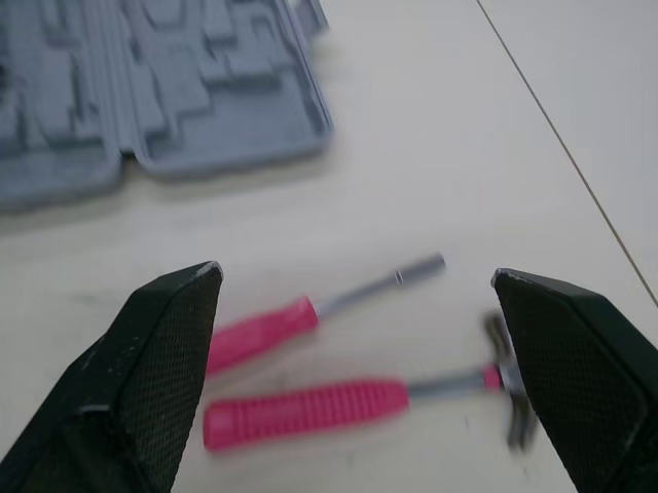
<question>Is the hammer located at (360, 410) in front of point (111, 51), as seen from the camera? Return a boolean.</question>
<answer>True</answer>
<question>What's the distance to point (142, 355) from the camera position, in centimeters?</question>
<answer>Point (142, 355) sits 6.0 cm from the camera.</answer>
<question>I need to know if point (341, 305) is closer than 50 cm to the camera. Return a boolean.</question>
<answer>True</answer>
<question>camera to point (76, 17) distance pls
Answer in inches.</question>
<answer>In camera coordinates, point (76, 17) has a depth of 10.4 in.</answer>
